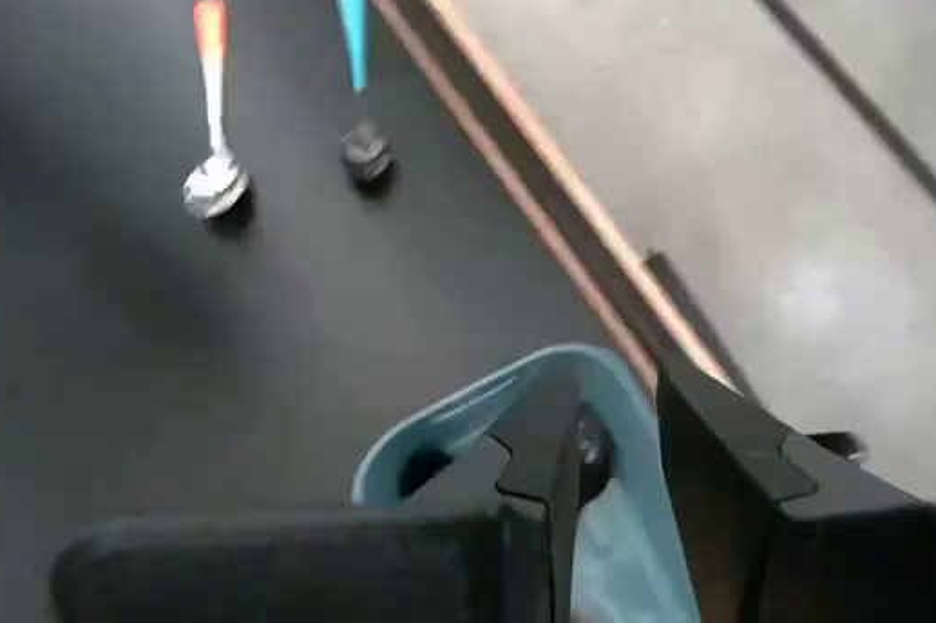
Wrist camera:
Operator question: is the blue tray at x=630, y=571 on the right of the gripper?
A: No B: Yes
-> B
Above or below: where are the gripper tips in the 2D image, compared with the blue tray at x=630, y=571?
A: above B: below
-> A
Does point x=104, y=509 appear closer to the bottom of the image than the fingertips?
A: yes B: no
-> A
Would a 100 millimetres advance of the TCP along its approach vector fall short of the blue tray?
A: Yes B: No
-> A
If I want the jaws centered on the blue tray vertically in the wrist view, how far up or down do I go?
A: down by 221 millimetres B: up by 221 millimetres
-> A
